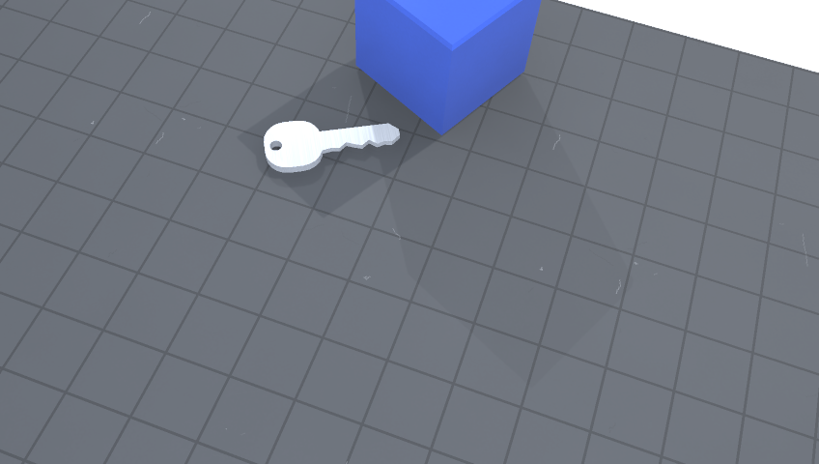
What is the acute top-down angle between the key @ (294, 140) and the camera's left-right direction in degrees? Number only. 11
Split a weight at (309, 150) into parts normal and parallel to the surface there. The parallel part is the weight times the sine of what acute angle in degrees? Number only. 0
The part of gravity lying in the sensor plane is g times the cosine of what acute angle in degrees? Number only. 59
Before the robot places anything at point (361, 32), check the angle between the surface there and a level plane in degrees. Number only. 90
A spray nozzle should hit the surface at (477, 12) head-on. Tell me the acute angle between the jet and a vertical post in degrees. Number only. 0
